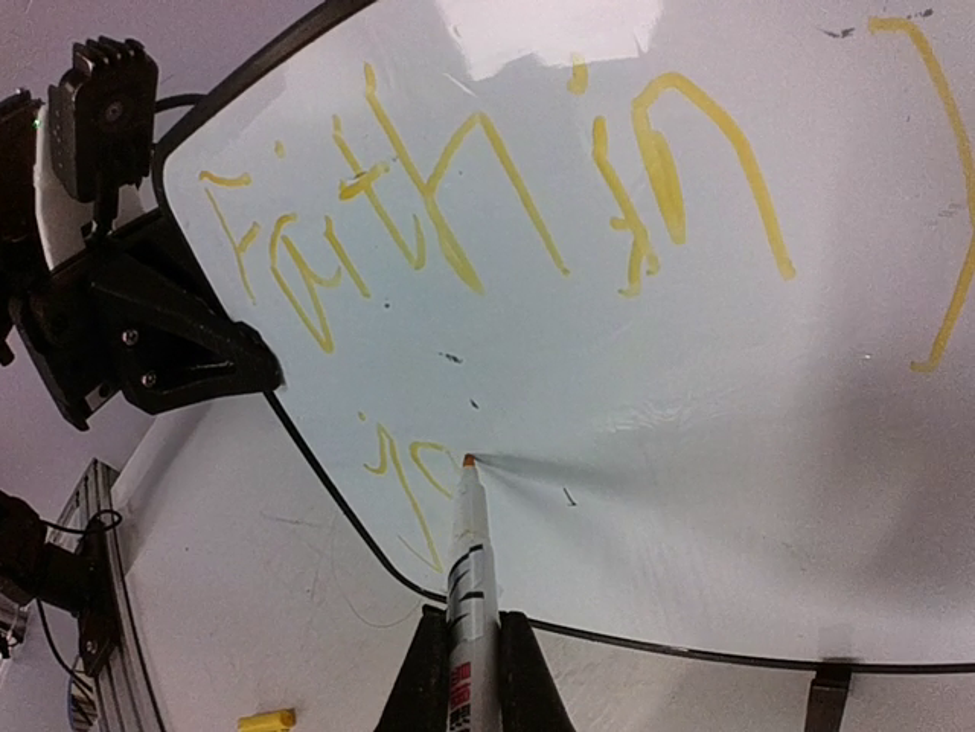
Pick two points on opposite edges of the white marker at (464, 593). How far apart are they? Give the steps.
Actual size ≈ 1.0 cm
Opposite edges: (446, 594), (497, 593)
Size in the image = √((497 - 446)² + (594 - 593)²) = 51 px
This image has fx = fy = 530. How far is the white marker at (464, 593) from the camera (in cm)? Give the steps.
Distance = focal length × actual size / size in the image = 530 × 1.0 / 51 = 10.4 cm
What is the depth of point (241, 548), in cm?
34.9
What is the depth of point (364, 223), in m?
0.12
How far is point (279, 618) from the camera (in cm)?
29.4
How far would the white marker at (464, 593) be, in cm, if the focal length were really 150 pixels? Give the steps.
Distance = focal length × actual size / size in the image = 150 × 1.0 / 51 = 2.9 cm
